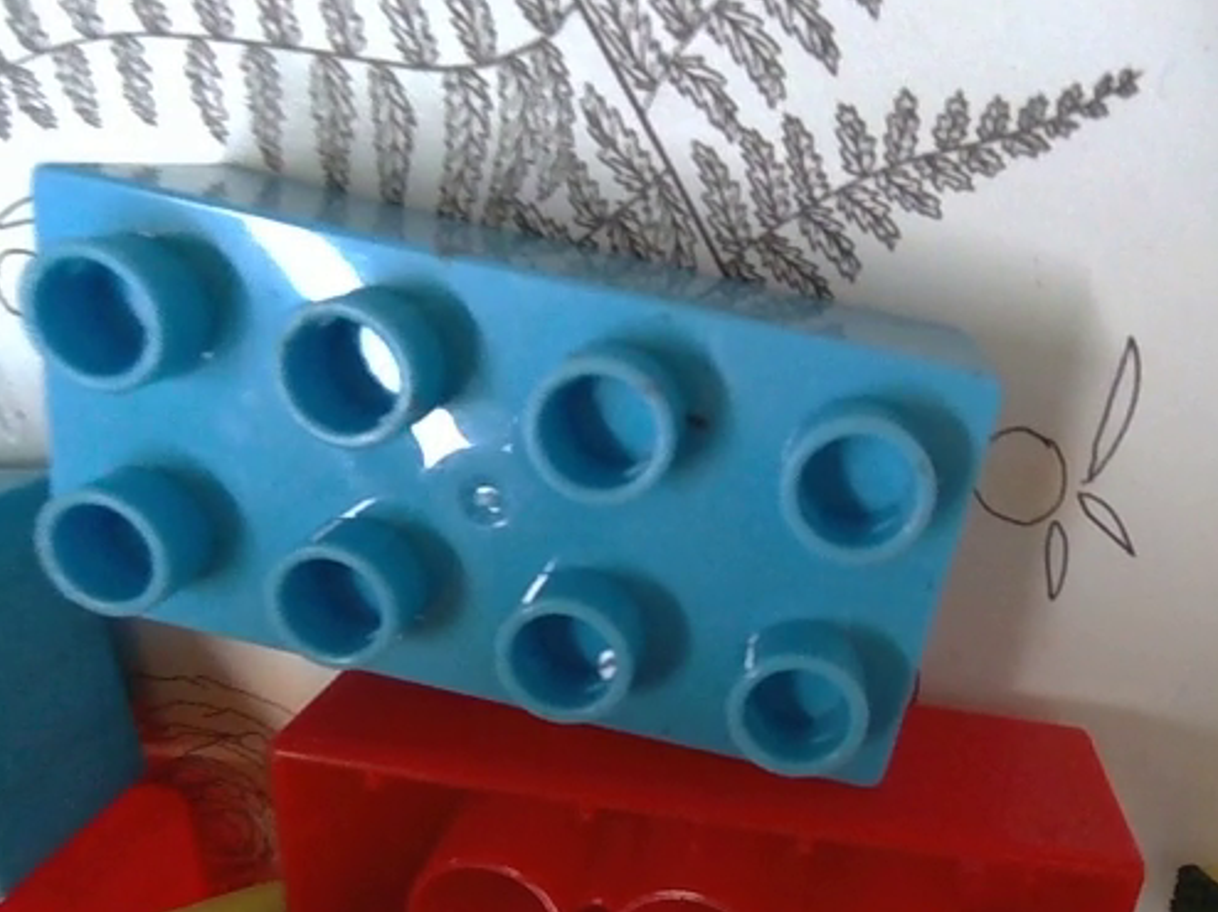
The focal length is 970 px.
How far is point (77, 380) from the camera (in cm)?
6.1
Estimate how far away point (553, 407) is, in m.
0.06
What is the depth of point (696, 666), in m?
0.07
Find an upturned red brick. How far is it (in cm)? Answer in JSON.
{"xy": [696, 824], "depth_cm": 7.5}
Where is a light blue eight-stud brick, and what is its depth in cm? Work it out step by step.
Location: (511, 469)
Opposite edges: (45, 363), (949, 571)
Span in the image = sqrt((949 - 45)^2 + (571 - 363)^2) = 928 px
True span ≈ 6.0 cm
Distance from the camera = focal length * true span / span in the image = 970 * 6.0 / 928 = 6.3 cm
